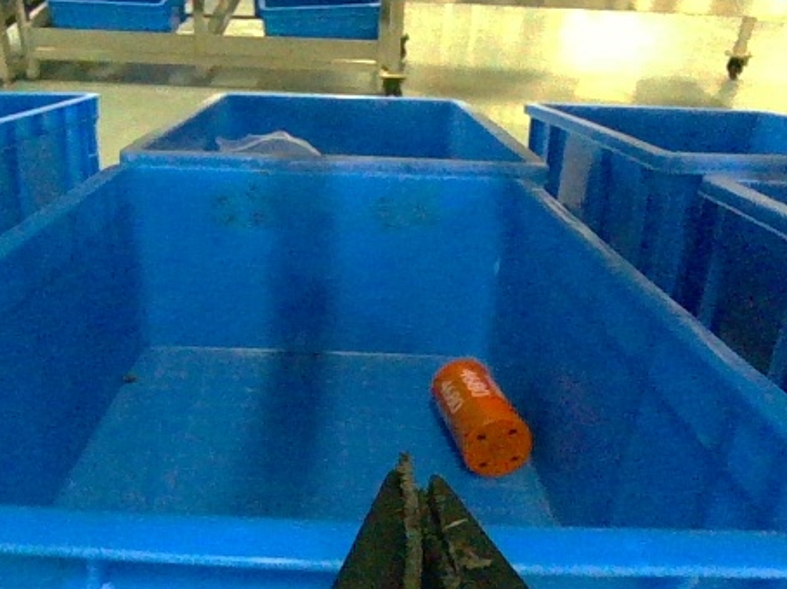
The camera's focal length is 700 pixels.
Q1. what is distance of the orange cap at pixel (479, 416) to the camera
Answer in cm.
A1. roughly 43.4 cm

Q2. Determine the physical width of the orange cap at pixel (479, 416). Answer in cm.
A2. roughly 4.3 cm

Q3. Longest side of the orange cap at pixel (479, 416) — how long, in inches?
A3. roughly 3.3 in

